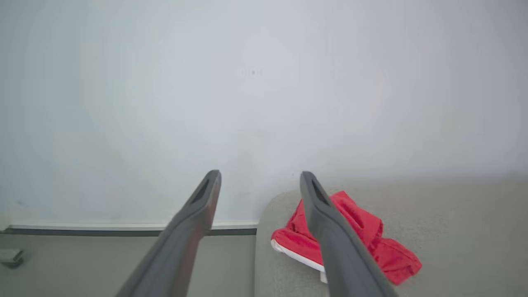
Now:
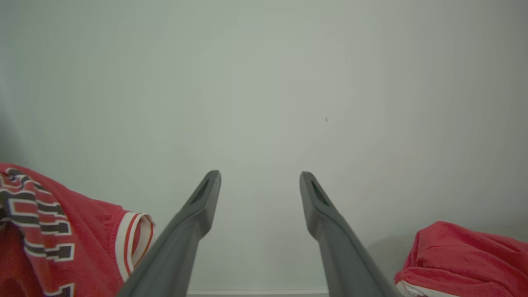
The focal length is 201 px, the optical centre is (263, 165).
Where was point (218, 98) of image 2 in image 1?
[122, 27]
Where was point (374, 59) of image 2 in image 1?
[308, 9]
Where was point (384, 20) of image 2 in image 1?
out of view
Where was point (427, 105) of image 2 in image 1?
[351, 73]
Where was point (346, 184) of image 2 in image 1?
[267, 141]
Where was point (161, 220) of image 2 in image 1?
[76, 164]
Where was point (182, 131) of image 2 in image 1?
[81, 65]
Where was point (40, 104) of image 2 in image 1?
out of view
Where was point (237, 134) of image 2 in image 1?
[151, 77]
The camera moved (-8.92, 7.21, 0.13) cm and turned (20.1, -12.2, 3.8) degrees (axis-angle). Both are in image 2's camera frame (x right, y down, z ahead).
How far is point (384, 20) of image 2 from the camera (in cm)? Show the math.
Match in image 1: out of view, so can't triangulate
Depth by eye ~ 42.6 cm
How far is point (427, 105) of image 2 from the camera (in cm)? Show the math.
Match in image 1: (351, 73)
Lens distortion: too large to triangulate
Depth by eye ~ 45.6 cm
